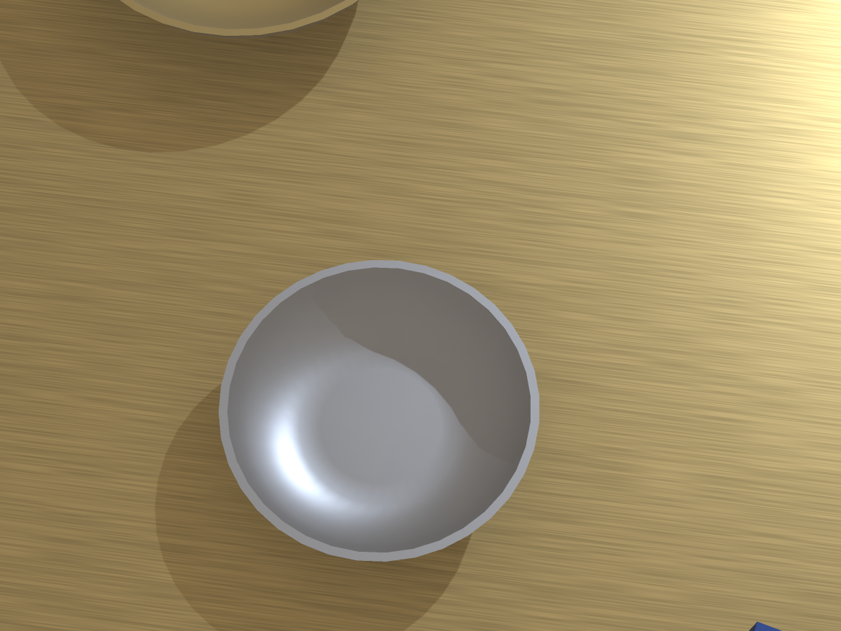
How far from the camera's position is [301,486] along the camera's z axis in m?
0.53

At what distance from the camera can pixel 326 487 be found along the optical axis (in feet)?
1.74

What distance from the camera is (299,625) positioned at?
0.52 meters

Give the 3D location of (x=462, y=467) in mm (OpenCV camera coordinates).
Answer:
(15, 53, 533)

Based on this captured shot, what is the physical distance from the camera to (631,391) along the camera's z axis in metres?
0.55

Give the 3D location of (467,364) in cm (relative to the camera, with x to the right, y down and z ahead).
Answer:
(1.7, 1.8, 54.6)

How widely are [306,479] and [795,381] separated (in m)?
0.18

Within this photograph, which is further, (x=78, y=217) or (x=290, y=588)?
(x=78, y=217)

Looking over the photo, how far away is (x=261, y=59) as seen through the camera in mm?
607

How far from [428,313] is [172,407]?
0.10m

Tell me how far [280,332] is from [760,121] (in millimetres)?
208

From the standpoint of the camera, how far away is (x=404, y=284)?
0.55 metres

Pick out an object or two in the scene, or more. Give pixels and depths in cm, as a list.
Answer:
- bowl (379, 410): 54.3 cm

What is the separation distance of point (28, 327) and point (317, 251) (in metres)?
0.11

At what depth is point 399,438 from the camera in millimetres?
539

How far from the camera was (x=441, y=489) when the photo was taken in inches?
20.87

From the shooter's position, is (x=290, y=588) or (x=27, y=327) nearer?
(x=290, y=588)
